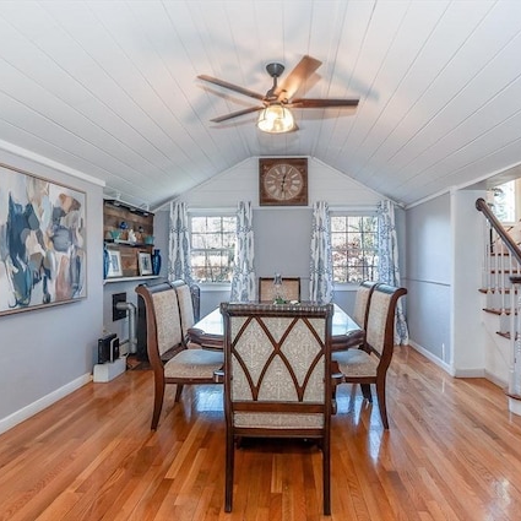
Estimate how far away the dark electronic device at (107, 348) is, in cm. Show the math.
Endpoints: (108, 334), (108, 362)
True size ≈ 28.4 cm
Size in the image = 362 − 334 = 28 px
Focal length ≈ 410 px
Distance from the camera = focal length × true size / size in the image = 410 × 28.4 / 28 = 415.9 cm
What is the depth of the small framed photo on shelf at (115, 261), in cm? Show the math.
Endpoints: (114, 250), (114, 277)
True size ≈ 32.2 cm
Size in the image = 277 − 250 = 27 px
Distance from the camera = focal length × true size / size in the image = 410 × 32.2 / 27 = 489.0 cm
